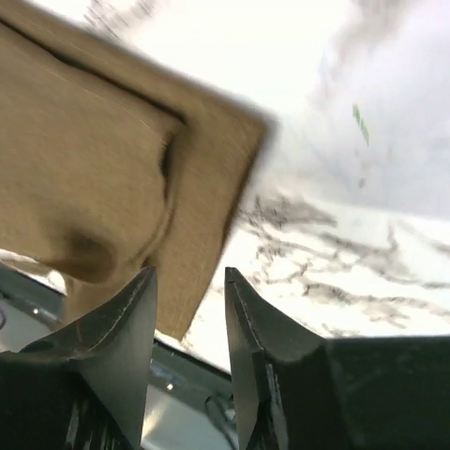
Query: For the next grasp on the napkin at pixel (61, 149), shift left or shift right?
Result: left
Query: How far must you still advance to be level with the napkin at pixel (61, 149), in mm? Digits only.
Result: 106
